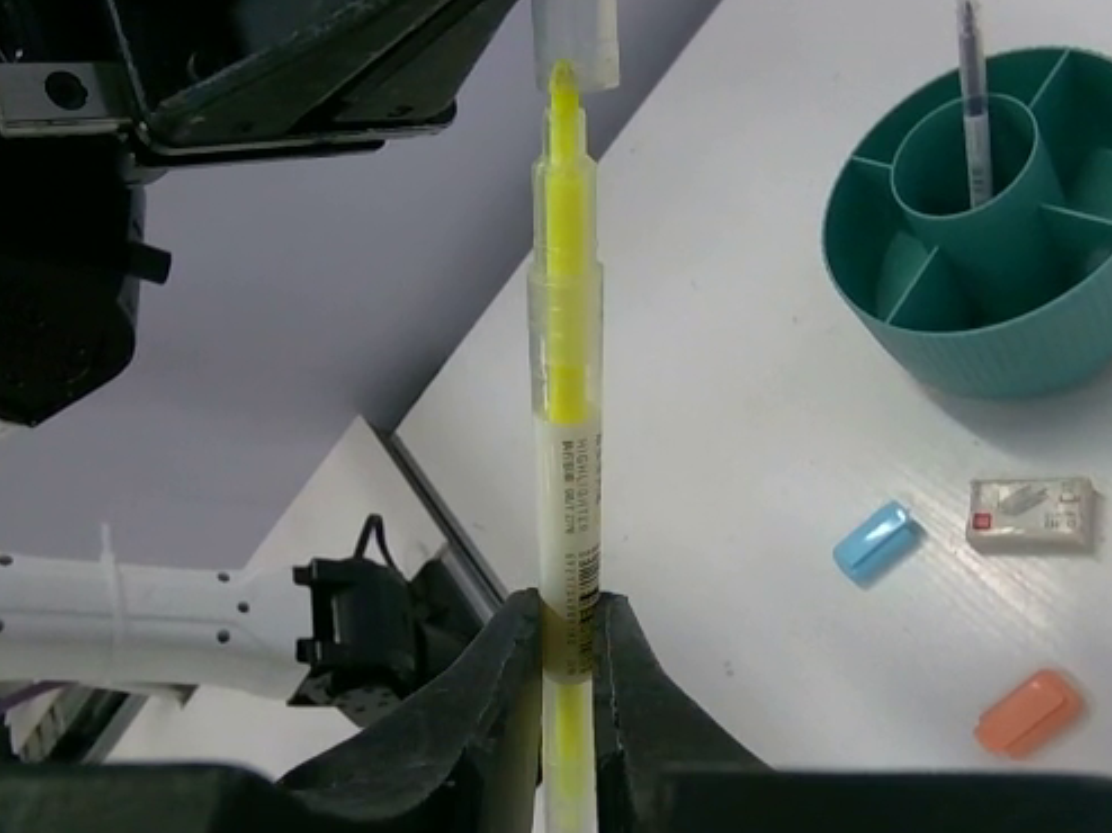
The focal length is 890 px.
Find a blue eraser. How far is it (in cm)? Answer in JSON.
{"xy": [885, 536], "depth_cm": 45.3}
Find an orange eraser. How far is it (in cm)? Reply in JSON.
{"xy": [1029, 717], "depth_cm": 38.6}
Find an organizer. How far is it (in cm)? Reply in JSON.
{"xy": [1011, 296], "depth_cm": 41.9}
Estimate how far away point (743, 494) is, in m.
0.531
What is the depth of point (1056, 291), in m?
0.420
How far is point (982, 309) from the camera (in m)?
0.433
